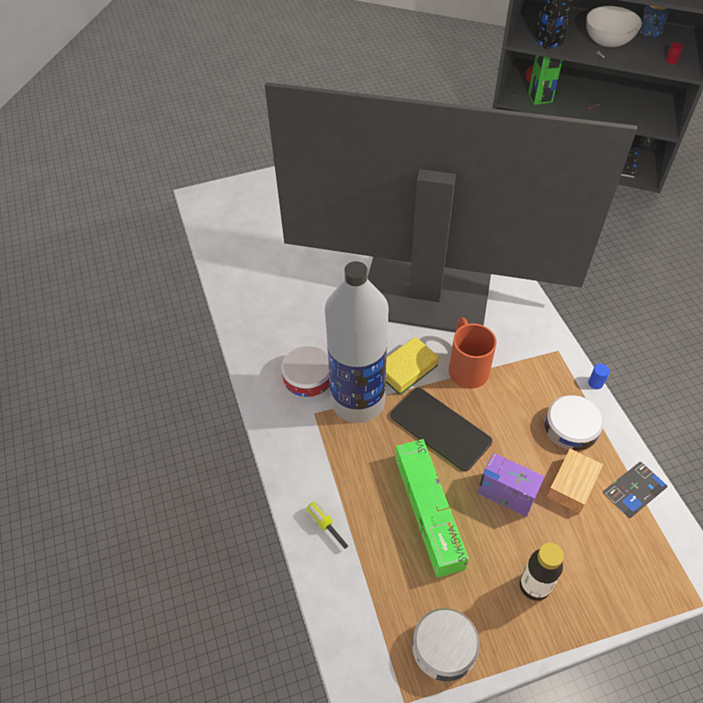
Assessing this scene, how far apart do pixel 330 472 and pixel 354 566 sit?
0.152 m

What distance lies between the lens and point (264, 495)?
2.050 m

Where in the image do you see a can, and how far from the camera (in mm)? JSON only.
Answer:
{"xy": [306, 371], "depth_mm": 1216}

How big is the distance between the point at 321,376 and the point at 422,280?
0.250m

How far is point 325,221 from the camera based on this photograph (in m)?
1.268

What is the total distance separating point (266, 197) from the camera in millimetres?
1515

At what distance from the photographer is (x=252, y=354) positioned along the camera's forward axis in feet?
4.203

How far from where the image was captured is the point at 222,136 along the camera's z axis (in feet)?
9.761

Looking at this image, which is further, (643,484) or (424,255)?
(424,255)

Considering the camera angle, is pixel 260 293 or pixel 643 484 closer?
pixel 643 484

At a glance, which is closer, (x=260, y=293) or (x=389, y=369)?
(x=389, y=369)

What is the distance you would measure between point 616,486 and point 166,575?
1.237m

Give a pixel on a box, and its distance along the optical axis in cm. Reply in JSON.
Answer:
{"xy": [510, 484], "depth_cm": 106.0}

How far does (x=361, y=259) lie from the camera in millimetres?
1409

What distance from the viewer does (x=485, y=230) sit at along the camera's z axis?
120.7 cm

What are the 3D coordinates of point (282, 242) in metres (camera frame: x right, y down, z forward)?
(-0.131, -0.209, 1.439)

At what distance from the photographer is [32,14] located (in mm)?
3137

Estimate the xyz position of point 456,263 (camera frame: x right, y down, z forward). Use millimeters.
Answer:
(179, -149, 1282)

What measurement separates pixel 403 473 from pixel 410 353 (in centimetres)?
21.8
